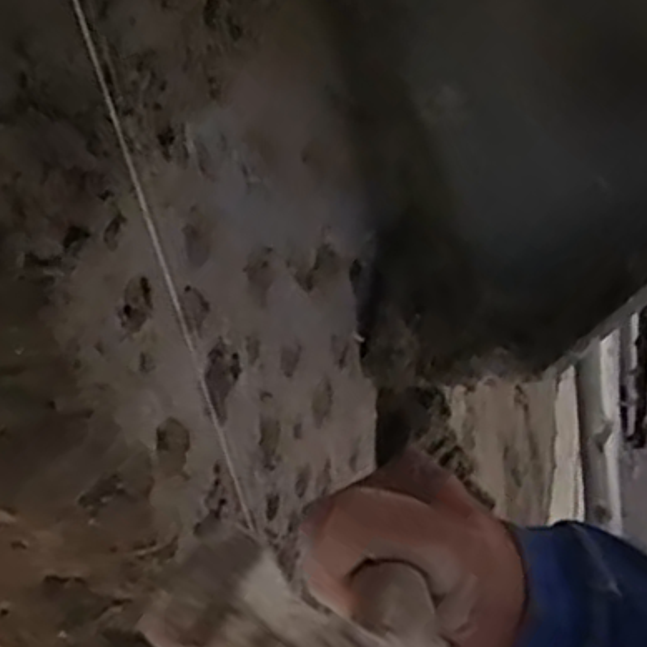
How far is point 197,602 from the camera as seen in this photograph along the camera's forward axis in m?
0.206

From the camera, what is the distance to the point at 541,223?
67.6cm

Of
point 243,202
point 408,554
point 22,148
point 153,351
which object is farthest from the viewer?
point 243,202

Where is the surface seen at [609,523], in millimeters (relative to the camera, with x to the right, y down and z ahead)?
(343, 239, 1155)

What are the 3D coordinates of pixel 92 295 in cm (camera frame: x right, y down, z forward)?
(-9.0, -1.2, 39.6)

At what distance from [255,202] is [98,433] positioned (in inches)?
6.61

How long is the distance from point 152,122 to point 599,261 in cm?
36.4

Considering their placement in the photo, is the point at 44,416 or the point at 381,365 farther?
the point at 381,365

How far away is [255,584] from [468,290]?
0.524 m

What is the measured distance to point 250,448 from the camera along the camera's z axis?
1.723ft

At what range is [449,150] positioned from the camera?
66.3 centimetres

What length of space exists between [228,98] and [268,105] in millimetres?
38

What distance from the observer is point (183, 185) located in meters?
0.454

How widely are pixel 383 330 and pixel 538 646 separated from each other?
322 mm

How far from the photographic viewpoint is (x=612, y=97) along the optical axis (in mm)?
578

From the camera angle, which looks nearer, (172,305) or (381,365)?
(172,305)

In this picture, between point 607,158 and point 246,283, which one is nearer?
point 246,283

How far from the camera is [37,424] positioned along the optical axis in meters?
0.401

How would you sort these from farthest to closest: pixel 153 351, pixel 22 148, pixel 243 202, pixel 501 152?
pixel 501 152, pixel 243 202, pixel 153 351, pixel 22 148

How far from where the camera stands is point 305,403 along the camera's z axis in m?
0.592

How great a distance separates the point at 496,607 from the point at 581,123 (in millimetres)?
365

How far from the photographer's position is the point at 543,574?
1.230 feet

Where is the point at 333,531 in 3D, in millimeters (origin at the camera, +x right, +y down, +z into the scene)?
(4, 69, 333)
